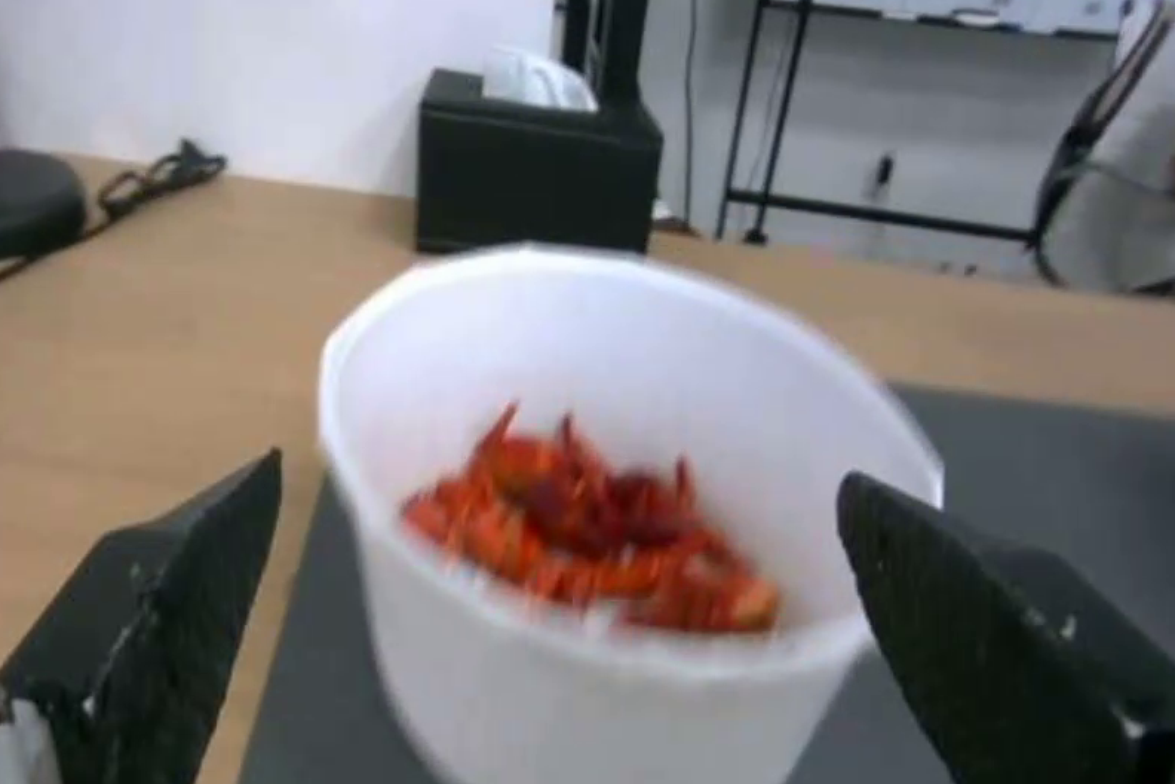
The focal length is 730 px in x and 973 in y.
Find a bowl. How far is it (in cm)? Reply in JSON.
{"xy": [619, 556], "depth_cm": 33.4}
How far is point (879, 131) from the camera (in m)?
2.853
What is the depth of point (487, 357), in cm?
36.8
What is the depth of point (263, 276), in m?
0.579
